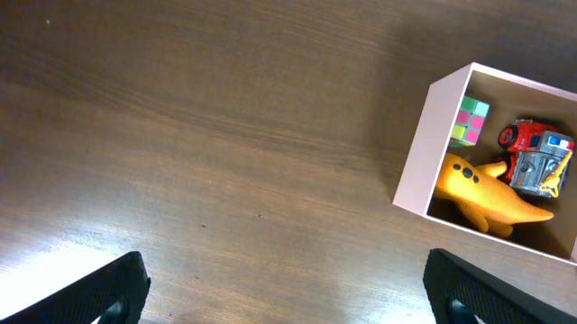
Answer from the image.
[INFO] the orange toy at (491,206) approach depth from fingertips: 23 centimeters
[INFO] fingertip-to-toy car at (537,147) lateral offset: 31 centimeters right
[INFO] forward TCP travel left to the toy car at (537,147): 27 centimeters
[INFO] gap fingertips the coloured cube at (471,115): 38 centimeters
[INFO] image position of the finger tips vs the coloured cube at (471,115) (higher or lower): lower
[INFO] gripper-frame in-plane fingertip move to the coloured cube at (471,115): 23 centimeters right; 4 centimeters down
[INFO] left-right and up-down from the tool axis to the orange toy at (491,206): 25 centimeters right; 14 centimeters down
